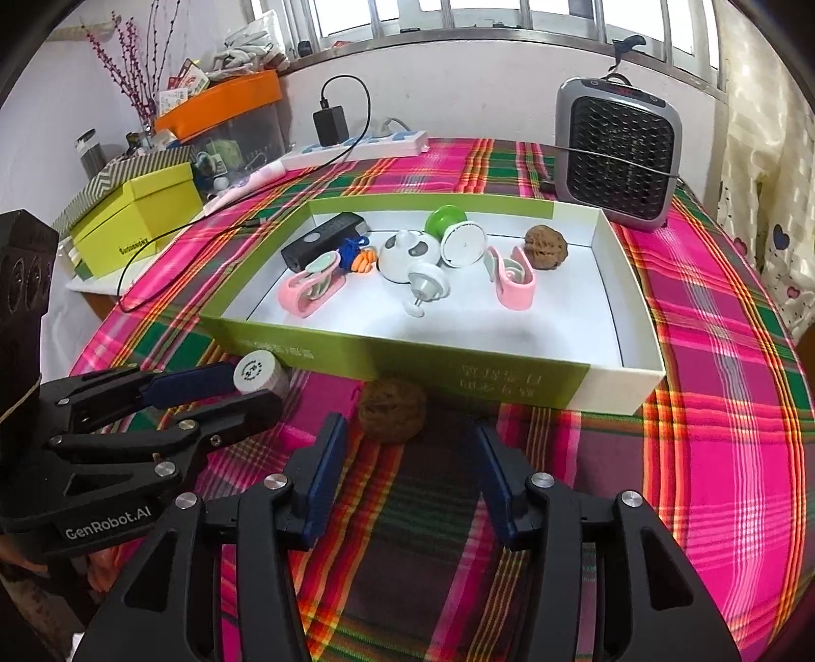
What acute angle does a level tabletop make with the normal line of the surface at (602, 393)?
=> Around 0 degrees.
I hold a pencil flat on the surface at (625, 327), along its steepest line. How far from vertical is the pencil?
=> Around 3 degrees.
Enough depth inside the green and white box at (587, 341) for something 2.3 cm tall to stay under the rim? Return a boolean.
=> True
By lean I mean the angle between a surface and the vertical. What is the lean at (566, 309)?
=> Around 89 degrees.
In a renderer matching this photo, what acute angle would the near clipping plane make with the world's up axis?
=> Around 47 degrees.
